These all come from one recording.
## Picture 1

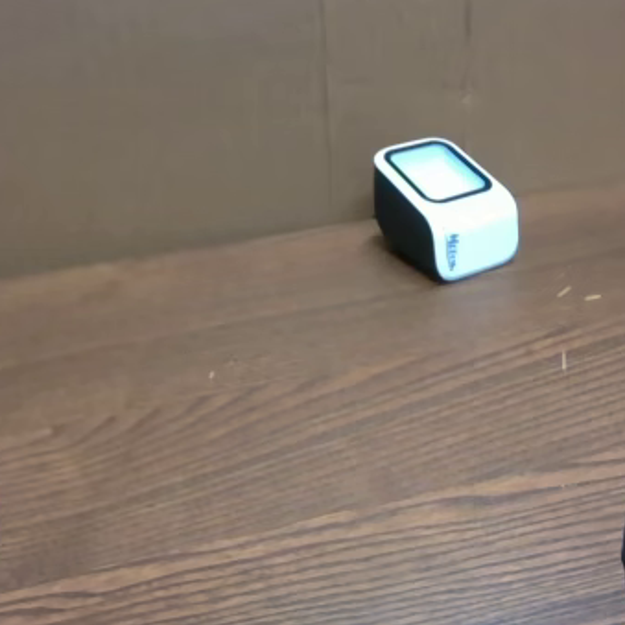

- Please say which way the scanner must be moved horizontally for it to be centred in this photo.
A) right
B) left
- B
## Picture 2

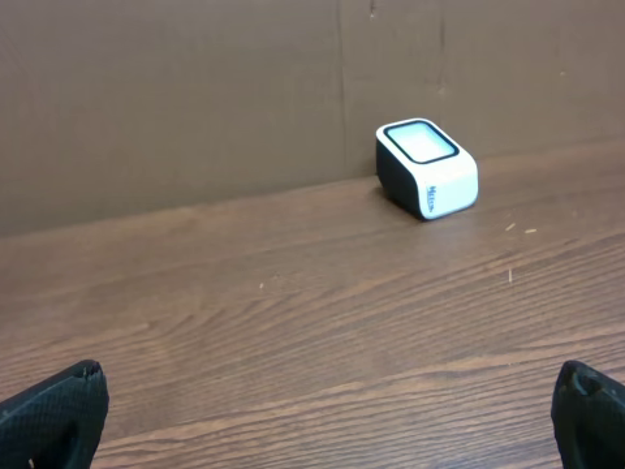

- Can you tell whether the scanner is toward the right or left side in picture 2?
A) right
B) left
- A
